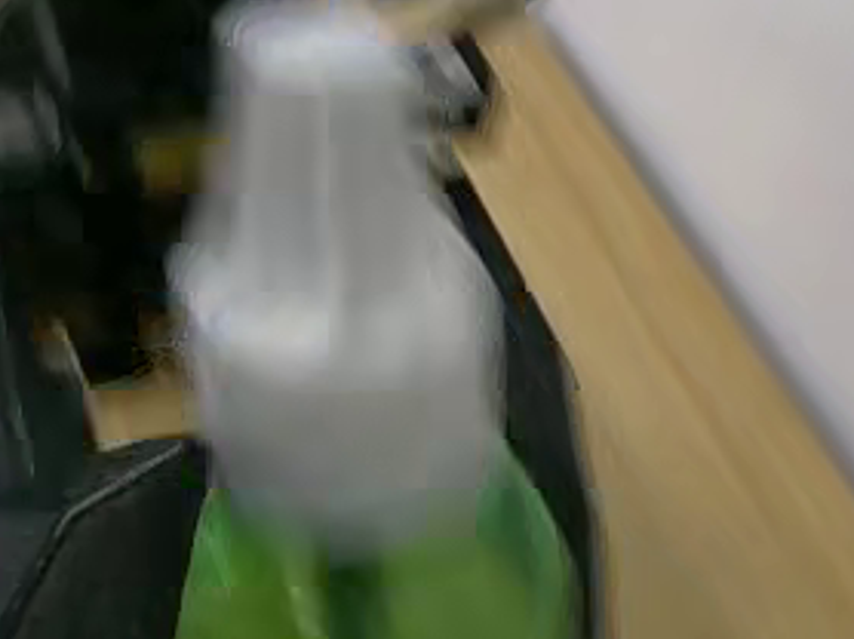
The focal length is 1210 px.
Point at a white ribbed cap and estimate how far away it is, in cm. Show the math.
Pixel: (330, 287)
Endpoints: (179, 299), (465, 243)
Span in pixels = √((465 - 179)² + (299 - 243)²) = 291 px
Real span ≈ 2.5 cm
Depth = focal length × real span / span in pixels = 1210 × 2.5 / 291 = 10.4 cm
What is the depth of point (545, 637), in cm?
11.4
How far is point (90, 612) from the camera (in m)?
0.077
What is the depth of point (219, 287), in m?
0.100
